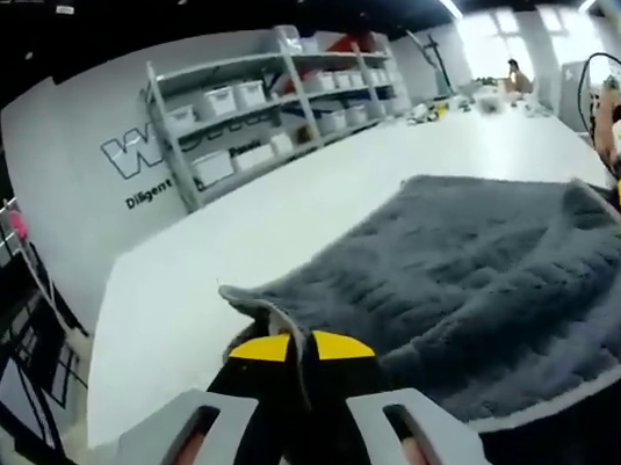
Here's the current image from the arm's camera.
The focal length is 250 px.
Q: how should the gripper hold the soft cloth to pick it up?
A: pinch it by a corner
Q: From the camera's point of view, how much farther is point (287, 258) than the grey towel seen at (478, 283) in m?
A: 0.17m.
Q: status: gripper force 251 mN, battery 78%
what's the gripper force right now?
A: the gripper force is 251 mN.
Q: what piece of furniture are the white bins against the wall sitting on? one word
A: shelves
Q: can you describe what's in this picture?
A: a gripper with black and yellow fingertips is holding the corner of a fuzzy grey towel on a white table, with shelves of white bins along the wall behind.
